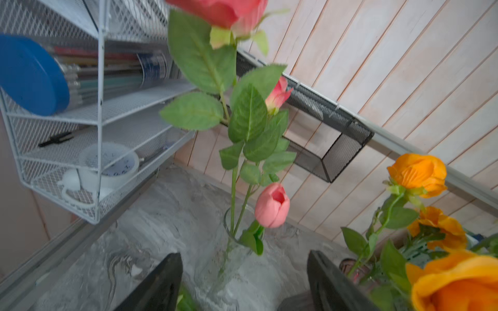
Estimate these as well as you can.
**Question:** How far ahead, along the approach direction, is the pink bud near column 274, row 201 from the gripper fingers?
**Answer:** 2.8 inches

**Question:** How far must the jaws travel forward to reach the level of the marble?
**Answer:** 10.6 inches

**Question:** The marble is to the right of the end effector, true?
**Answer:** No

**Question:** Compared with the jaws, is the pink bud near column 274, row 201 on the left or the right?
**Answer:** Right

